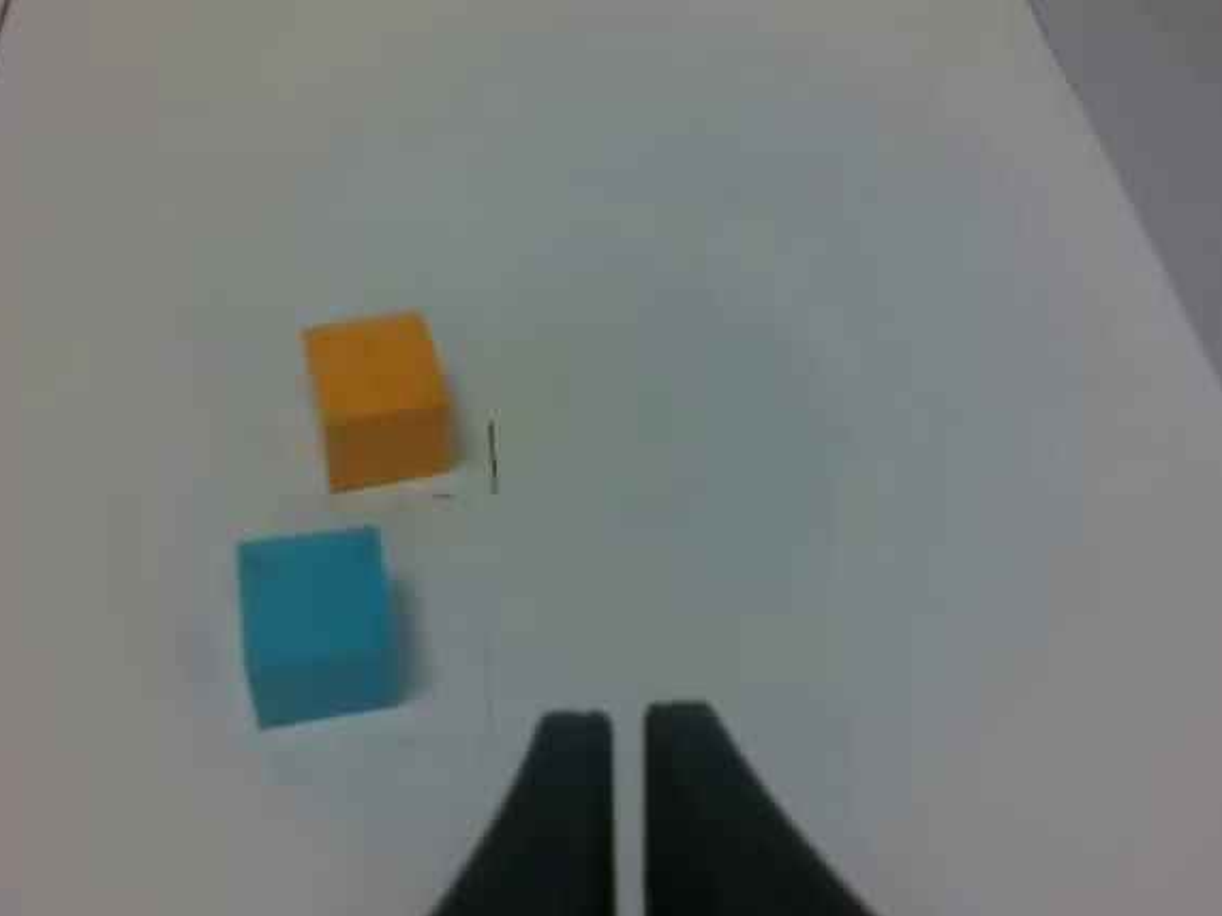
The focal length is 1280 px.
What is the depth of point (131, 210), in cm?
50.8
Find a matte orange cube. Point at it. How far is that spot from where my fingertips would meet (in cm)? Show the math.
Where the fingertips would meet: pixel (614, 782), depth ~ 12.0 cm
Matte orange cube: pixel (379, 397), depth ~ 40.6 cm
Forward = object depth - fingertip depth = 40.6 - 12.0 = 28.6 cm
Right of the fingertips ~ -6.3 cm
Down from the fingertips ~ -4.8 cm
Total distance = sqrt(forward**2 + right**2 + down**2) = sqrt(28.6**2 + (-6.3)**2 + (-4.8)**2) = 29.7 cm
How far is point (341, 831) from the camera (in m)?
0.36
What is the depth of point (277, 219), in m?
0.51
